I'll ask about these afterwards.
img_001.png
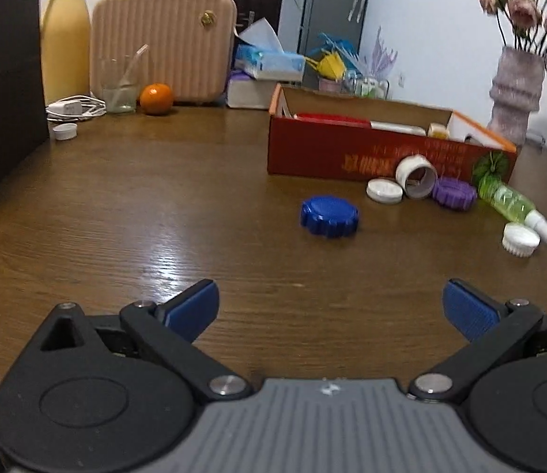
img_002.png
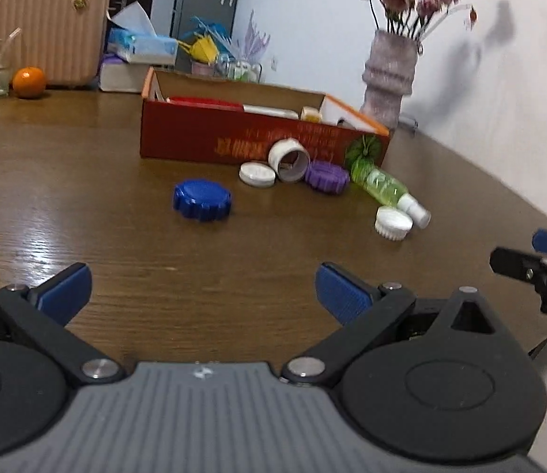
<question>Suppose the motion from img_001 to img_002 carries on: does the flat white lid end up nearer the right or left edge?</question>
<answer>left</answer>
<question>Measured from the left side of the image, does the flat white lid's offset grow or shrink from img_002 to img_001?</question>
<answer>grow</answer>
